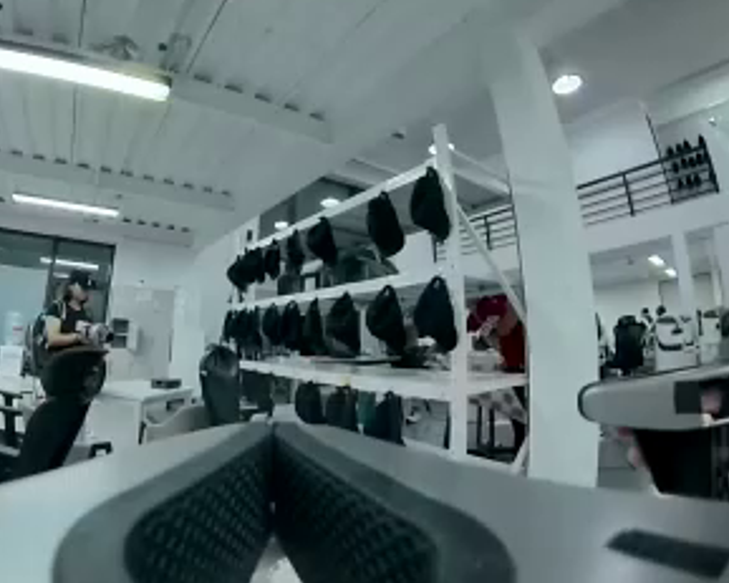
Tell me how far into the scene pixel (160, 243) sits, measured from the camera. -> about 4.73 metres
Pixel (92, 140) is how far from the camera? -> about 2.61 metres
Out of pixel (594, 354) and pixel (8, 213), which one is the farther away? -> pixel (8, 213)
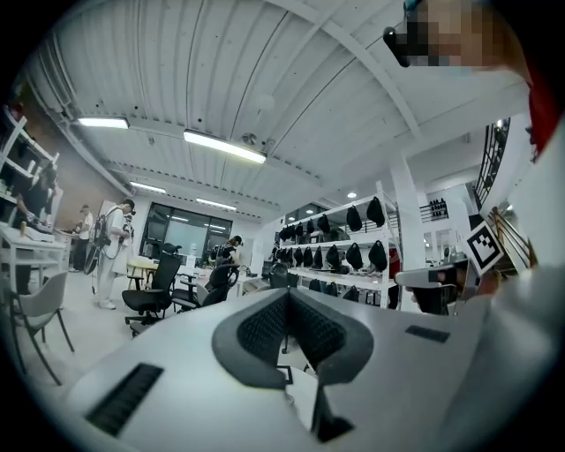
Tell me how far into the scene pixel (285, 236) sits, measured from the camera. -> about 2.46 metres
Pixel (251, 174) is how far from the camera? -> about 2.74 metres
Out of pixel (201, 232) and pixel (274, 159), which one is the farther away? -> pixel (201, 232)
